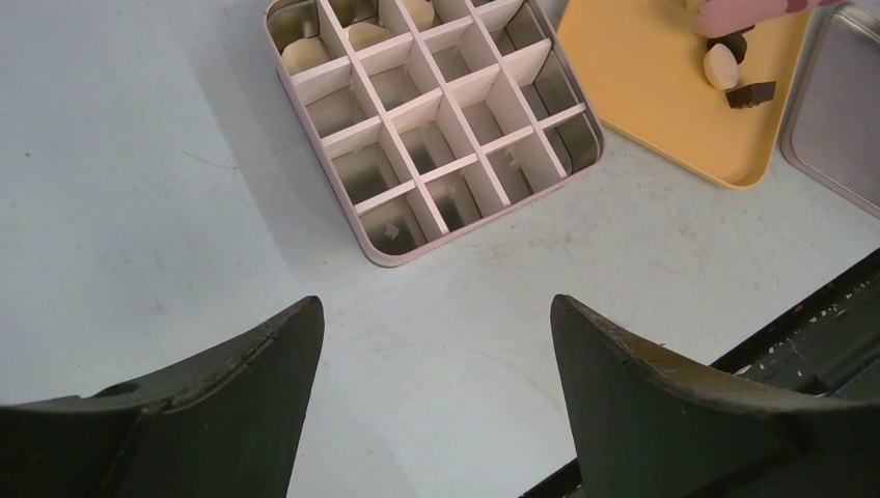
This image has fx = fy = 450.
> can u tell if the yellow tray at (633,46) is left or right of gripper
Right, as far as I can tell.
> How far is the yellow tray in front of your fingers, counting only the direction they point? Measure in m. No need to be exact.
Approx. 0.31 metres.
